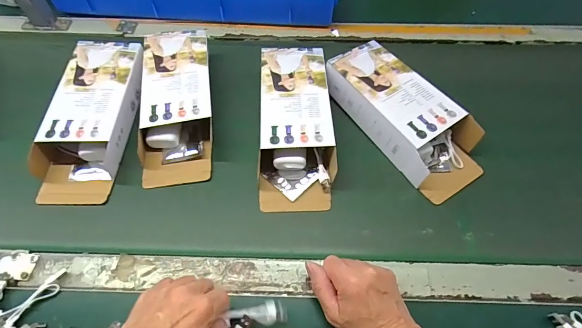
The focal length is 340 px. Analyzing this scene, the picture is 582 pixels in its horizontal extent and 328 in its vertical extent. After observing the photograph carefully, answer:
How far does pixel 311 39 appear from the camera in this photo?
0.618m

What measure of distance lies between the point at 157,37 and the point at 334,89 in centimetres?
29.3

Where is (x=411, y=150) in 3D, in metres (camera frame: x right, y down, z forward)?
(0.157, -0.018, 0.445)

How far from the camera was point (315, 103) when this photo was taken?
47.3 cm

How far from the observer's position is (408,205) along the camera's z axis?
0.445m

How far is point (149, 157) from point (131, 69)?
0.452 feet

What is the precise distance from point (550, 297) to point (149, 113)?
1.768ft

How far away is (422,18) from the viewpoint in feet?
2.485

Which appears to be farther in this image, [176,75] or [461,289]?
[176,75]

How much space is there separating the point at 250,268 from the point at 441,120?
0.315 metres

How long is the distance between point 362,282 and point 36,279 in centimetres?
37.2

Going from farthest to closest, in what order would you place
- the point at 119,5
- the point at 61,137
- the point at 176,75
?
the point at 119,5, the point at 176,75, the point at 61,137

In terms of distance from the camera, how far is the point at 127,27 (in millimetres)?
644

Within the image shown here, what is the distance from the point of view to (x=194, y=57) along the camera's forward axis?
1.708ft

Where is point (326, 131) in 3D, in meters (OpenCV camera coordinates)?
(0.047, -0.043, 0.450)

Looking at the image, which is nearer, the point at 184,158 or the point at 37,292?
the point at 37,292

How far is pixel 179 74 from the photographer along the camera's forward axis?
50.5 cm

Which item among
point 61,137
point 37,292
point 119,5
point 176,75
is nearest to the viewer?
point 37,292

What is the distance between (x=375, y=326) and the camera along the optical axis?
0.325m

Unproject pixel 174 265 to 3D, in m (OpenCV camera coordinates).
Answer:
(-0.139, 0.120, 0.406)

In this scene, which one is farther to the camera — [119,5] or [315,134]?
[119,5]

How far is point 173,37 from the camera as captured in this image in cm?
54.1

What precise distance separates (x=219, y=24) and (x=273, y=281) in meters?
0.474
